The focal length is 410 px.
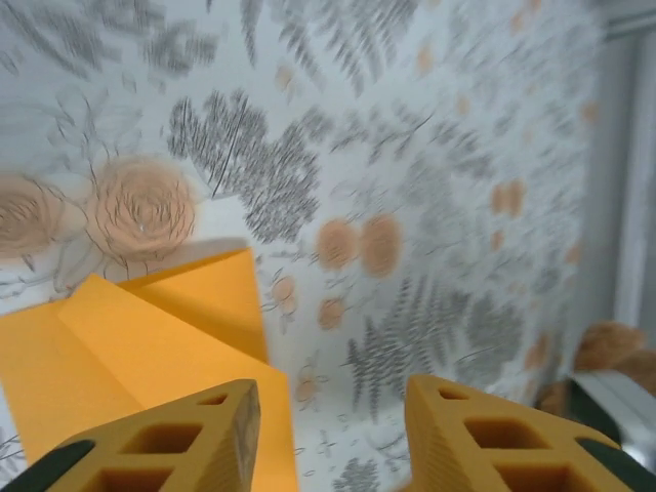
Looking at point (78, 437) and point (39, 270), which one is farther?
point (39, 270)

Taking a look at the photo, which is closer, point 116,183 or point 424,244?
point 116,183

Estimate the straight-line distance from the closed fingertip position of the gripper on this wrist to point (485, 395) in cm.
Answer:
3.4

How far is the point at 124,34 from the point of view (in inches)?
5.65

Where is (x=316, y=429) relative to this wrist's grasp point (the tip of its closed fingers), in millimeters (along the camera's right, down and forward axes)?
(-6, 70, 137)

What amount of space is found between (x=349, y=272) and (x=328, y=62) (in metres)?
0.116

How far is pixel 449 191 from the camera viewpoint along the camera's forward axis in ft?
1.021

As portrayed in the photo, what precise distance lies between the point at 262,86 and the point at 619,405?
0.200 meters

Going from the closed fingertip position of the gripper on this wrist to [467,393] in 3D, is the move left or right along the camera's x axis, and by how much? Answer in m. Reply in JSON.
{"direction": "right", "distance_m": 0.027}

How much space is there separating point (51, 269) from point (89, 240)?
0.049 feet

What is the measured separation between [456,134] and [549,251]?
265 millimetres

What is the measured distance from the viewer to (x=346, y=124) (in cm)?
22.6

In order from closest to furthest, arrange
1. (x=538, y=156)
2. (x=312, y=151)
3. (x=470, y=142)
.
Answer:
(x=312, y=151) → (x=470, y=142) → (x=538, y=156)

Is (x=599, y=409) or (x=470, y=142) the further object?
(x=470, y=142)

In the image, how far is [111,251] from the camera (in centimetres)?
14.7

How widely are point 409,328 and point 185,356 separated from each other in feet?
0.583

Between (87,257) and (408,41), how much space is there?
22.7 centimetres

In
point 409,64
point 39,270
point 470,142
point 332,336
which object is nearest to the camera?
point 39,270

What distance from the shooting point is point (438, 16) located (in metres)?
0.280

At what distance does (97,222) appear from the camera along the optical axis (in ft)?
0.469

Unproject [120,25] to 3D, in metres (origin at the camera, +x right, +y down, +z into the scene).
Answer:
(-0.072, -0.079, 0.142)

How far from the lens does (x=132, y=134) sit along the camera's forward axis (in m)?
0.148

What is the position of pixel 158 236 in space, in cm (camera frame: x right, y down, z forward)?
(-6.5, -0.4, 15.8)

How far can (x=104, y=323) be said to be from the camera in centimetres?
13.8

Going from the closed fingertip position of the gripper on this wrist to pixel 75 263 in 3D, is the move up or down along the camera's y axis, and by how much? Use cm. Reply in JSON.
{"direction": "up", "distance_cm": 2.9}

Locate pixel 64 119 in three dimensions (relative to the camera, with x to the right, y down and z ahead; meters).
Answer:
(-0.087, -0.042, 0.133)

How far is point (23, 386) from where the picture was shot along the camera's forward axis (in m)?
0.131
